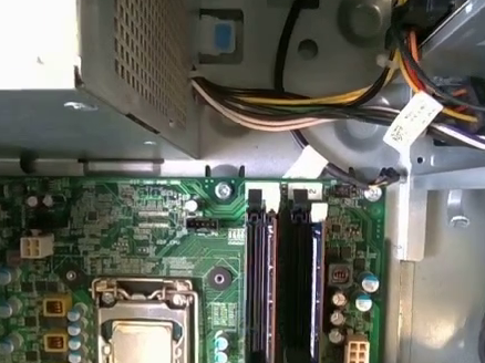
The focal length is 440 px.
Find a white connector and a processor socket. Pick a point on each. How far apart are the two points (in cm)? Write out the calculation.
White connector: at (32, 246), depth ≈ 20.8 cm
Processor socket: at (145, 318), depth ≈ 21.6 cm
Offset across the image ≈ 6.3 cm
Depth offset = 21.6 − 20.8 = 0.8 cm
Straight-line distance = √(offset across the image² + depth offset²) = √(6.3² + 0.8²) = 6.4 cm
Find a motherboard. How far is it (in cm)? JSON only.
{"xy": [59, 301], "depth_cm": 21.6}
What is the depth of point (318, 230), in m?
0.191
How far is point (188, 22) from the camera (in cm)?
18.3
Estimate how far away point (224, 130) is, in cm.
22.0
